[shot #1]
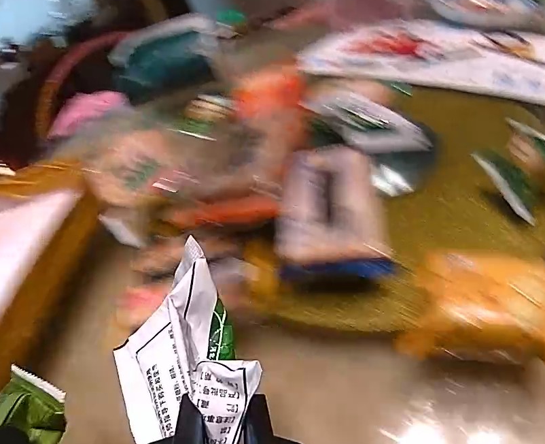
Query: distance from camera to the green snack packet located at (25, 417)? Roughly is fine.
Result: Approximately 14 cm
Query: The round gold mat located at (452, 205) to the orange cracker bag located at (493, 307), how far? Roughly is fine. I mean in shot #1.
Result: Approximately 12 cm
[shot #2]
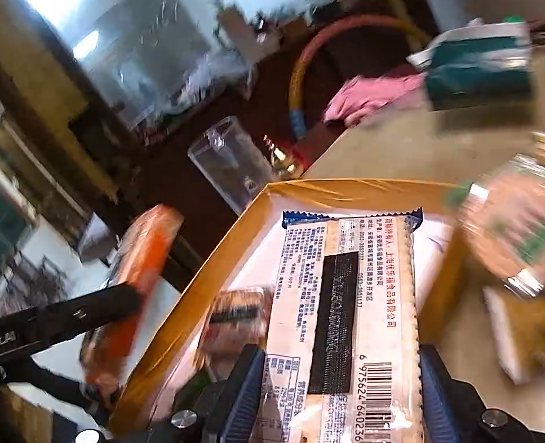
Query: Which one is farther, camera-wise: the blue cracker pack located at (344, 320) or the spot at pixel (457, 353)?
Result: The spot at pixel (457, 353)
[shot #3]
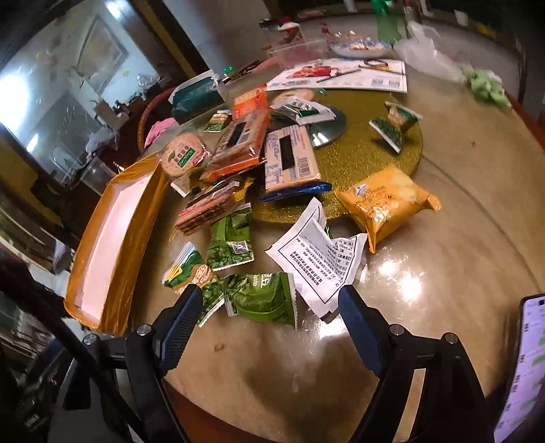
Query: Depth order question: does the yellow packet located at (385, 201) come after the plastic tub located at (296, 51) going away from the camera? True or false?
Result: False
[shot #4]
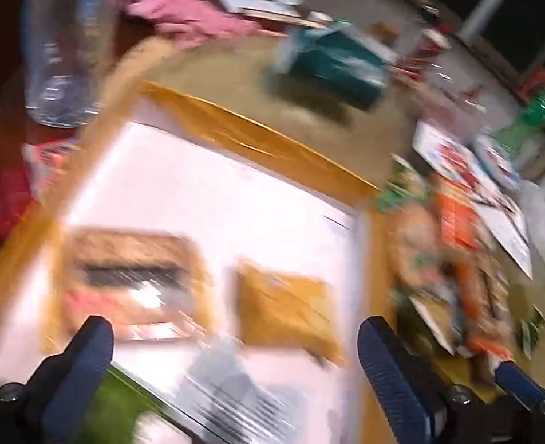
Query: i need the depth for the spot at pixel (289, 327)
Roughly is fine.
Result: Approximately 20 cm
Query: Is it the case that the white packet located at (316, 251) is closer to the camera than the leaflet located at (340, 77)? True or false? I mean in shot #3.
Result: True
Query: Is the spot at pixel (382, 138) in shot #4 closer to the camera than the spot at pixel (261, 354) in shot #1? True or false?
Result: False
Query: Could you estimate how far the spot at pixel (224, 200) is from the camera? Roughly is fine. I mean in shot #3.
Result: Approximately 18 cm
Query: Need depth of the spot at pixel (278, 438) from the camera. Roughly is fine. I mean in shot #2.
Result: Approximately 10 cm
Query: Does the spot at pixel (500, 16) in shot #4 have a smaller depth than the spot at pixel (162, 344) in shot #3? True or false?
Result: False
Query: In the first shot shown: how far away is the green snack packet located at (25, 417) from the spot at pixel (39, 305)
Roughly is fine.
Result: Approximately 15 cm
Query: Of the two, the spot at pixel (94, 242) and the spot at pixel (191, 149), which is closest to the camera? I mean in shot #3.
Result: The spot at pixel (191, 149)
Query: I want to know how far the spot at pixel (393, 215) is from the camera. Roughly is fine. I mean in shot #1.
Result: Approximately 27 cm
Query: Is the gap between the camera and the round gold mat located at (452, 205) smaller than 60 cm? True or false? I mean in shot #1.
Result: True
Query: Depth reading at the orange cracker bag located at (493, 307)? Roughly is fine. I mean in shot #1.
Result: Approximately 16 cm
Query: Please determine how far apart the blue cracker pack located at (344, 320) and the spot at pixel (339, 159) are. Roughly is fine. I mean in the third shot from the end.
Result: Approximately 41 cm
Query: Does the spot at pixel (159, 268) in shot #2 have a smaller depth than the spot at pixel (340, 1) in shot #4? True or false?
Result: True
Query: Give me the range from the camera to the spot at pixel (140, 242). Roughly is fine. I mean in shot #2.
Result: Approximately 20 cm
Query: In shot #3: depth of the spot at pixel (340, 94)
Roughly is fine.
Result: Approximately 28 cm
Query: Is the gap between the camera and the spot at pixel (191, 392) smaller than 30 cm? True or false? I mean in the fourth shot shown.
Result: True
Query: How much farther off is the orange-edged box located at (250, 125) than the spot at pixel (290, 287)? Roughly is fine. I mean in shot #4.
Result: Approximately 6 cm
